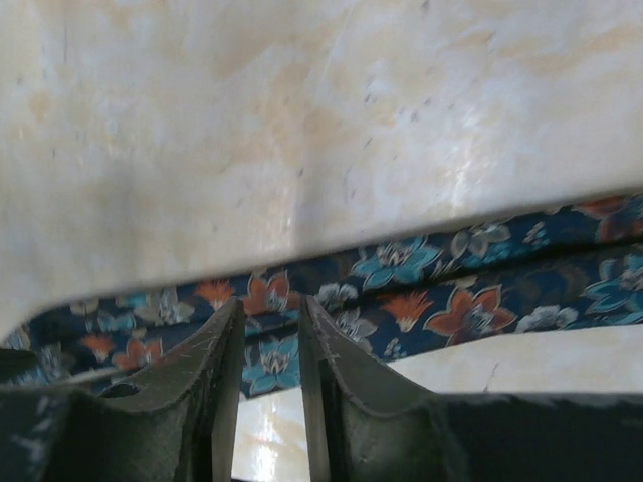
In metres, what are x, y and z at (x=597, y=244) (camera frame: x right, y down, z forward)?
(0.118, 0.002, 0.197)

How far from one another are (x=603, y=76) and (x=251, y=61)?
0.467ft

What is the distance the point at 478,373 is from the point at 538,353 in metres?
0.029

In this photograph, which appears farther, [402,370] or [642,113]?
[402,370]

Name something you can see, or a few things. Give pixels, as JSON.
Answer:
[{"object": "tie", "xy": [479, 291]}]

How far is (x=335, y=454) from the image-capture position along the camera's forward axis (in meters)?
0.068

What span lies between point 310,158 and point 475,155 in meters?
0.071

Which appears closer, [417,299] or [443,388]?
[417,299]

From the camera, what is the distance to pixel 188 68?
190 mm

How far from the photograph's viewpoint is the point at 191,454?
0.063 metres

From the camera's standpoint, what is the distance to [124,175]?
0.207 m

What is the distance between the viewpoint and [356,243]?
208mm

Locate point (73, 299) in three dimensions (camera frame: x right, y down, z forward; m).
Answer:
(-0.138, 0.033, 0.230)

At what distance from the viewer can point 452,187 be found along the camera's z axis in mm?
198

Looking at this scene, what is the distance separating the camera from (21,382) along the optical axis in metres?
0.221

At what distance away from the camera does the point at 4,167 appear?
0.210m

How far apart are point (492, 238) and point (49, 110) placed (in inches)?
8.56

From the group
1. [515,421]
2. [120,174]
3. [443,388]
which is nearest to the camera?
[515,421]
